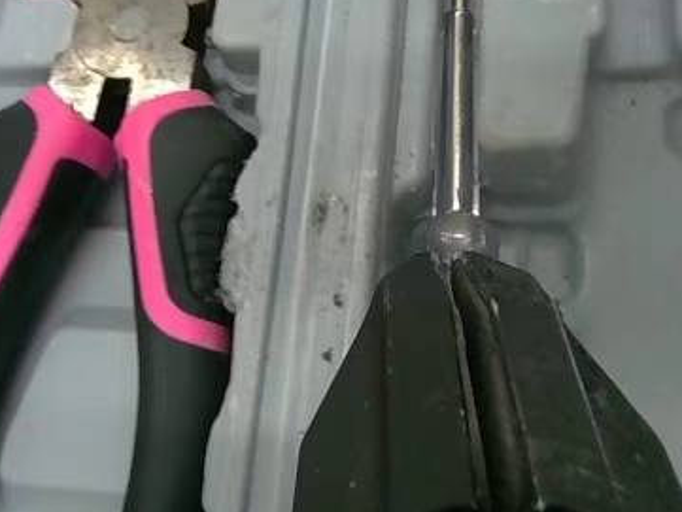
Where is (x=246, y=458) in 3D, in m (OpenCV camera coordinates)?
(-0.012, 0.027, 0.102)

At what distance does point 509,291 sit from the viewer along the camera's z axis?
8.6 cm

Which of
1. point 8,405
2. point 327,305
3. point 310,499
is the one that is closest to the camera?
point 310,499

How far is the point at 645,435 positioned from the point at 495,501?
0.017 m

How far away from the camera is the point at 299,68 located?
4.57 inches

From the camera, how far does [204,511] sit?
0.345ft

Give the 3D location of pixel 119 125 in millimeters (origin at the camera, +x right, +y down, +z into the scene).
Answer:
(-37, -22, 127)

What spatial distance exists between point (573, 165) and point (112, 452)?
84 millimetres

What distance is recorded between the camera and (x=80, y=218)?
12.7cm

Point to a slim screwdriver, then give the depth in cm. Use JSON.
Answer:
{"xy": [460, 68], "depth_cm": 11.5}

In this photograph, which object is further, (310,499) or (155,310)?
(155,310)

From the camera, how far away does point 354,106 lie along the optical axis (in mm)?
111

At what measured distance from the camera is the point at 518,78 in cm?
10.9

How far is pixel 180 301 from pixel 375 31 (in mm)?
51

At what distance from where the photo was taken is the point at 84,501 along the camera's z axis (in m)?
0.120

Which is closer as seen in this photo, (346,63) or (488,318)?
(488,318)

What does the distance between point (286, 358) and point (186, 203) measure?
0.029 metres

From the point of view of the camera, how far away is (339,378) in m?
0.077
